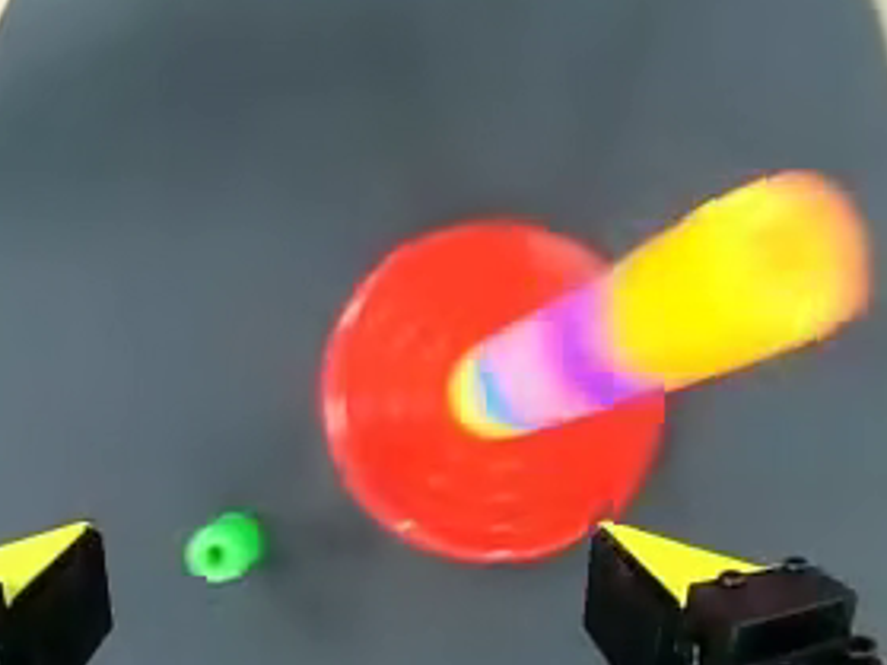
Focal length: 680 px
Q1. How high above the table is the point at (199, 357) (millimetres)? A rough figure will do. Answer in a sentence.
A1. Measured up from the table, the point at (199, 357) is at 0 mm.

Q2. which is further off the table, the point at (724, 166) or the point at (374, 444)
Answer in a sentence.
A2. Of the point at (724, 166) and the point at (374, 444), the point at (374, 444) is higher.

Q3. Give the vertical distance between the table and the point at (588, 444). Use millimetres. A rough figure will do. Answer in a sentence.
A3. Measured up from the table, the point at (588, 444) is at 22 mm.

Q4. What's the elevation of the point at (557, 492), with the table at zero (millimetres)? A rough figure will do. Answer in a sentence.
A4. Relative to the table, the height of the point at (557, 492) is 21 mm.

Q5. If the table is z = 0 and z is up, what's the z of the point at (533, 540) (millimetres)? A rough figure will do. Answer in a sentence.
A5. The point at (533, 540) is 20 mm above the table.

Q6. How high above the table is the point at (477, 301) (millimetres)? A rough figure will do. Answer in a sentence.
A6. Relative to the table, the height of the point at (477, 301) is 21 mm.

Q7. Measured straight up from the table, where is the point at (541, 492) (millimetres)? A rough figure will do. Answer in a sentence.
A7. The point at (541, 492) is 21 mm above the table.

